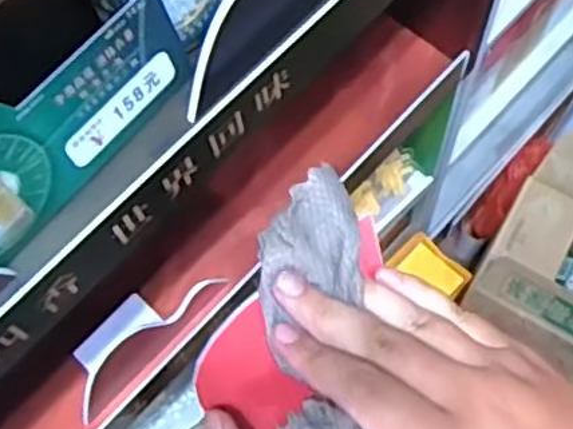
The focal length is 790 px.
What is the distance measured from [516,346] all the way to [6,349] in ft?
0.92

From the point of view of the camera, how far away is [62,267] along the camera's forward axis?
1.457ft

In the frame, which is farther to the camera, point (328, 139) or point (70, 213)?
point (328, 139)

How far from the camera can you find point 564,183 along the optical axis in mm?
1268

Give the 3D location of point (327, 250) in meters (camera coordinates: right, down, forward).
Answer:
(0.018, 0.016, 0.350)

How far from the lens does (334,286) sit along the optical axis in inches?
13.75

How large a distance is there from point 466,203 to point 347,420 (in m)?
1.25

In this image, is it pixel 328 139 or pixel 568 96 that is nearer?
pixel 328 139

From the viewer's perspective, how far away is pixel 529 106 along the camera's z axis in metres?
1.53

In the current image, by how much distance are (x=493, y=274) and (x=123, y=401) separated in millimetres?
669

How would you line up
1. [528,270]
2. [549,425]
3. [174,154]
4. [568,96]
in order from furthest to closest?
[568,96] > [528,270] > [174,154] > [549,425]

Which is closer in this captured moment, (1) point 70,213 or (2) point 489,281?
(1) point 70,213

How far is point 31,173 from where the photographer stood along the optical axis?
42.8 centimetres

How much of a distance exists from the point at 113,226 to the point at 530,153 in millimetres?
1192

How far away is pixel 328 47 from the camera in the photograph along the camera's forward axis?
83.8 cm

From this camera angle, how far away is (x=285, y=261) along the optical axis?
0.36 m

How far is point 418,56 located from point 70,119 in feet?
1.72

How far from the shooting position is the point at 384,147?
0.81 metres

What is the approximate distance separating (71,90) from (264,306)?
15.8 centimetres

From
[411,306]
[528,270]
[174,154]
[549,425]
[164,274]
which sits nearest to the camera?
[549,425]

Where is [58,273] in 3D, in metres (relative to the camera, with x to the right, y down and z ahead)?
(-0.127, 0.033, 0.444)

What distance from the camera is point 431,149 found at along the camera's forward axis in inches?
44.85

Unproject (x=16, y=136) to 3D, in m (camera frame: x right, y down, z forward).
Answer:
(-0.137, -0.040, 0.403)
